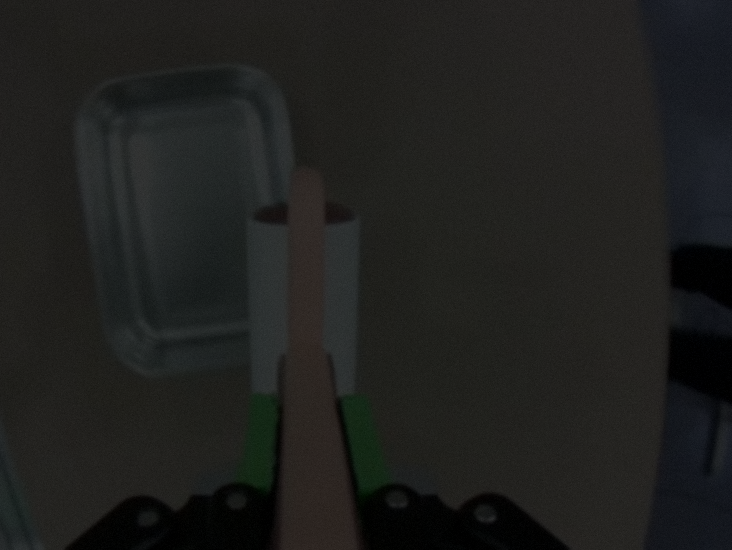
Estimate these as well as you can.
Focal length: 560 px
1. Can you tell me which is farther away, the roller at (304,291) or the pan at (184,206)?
the pan
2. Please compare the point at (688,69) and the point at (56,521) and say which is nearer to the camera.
the point at (56,521)
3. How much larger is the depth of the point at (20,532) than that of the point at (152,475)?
0.104 meters
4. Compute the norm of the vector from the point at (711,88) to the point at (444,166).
1.538 meters
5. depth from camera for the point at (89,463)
0.375 meters
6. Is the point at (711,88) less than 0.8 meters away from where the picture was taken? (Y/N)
N
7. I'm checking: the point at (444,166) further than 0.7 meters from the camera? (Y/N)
N
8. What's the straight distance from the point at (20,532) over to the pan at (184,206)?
0.442 meters
